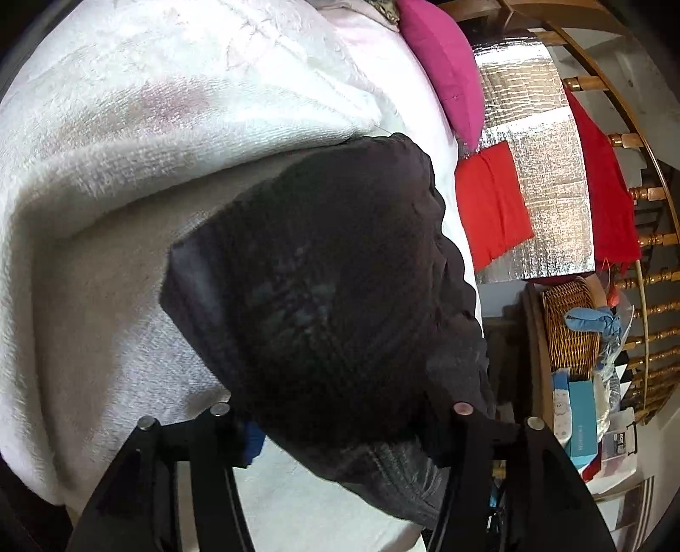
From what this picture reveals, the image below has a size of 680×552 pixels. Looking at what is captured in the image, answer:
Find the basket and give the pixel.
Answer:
(570,331)

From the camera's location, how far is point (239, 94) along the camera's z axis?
0.106m

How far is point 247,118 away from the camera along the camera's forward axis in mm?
108

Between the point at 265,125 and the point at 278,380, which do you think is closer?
the point at 278,380

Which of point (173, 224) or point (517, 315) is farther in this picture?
point (517, 315)

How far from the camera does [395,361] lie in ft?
0.318

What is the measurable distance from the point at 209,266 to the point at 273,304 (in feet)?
0.076

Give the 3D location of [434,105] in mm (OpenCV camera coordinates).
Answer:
(197, -382, 409)

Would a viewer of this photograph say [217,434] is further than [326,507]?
No

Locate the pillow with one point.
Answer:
[446, 68]

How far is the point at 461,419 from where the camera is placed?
0.073 metres

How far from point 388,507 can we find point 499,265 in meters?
1.120

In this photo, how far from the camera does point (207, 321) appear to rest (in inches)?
2.74

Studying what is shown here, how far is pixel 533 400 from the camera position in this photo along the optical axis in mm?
605

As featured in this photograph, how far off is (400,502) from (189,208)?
6.31 inches

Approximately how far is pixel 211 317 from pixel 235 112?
0.105m

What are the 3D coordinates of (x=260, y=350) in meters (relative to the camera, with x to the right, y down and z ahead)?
(-0.024, 0.018, 0.077)

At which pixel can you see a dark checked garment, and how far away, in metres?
[340, 297], 0.092 metres

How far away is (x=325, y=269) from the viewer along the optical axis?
0.092 m

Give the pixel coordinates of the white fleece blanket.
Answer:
[128,170]

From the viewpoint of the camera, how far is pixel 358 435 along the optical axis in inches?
3.19
